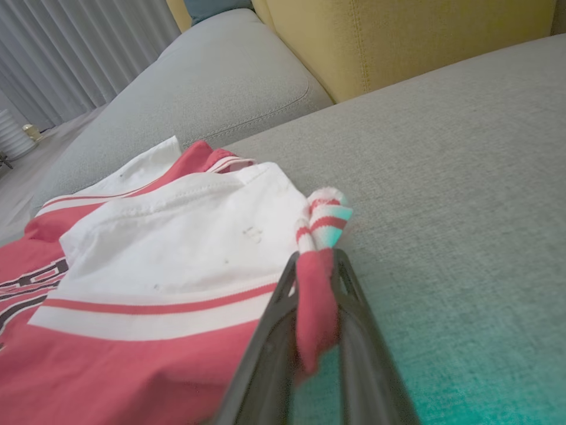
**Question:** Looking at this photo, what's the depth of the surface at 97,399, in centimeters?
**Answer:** approx. 10 cm

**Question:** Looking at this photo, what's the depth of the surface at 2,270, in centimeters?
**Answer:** approx. 21 cm

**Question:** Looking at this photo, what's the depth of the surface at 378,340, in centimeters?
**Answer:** approx. 6 cm

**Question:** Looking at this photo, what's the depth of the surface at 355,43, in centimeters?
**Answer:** approx. 38 cm

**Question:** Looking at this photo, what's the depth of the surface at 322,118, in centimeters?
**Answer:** approx. 26 cm

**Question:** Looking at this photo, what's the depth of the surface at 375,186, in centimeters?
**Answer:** approx. 15 cm

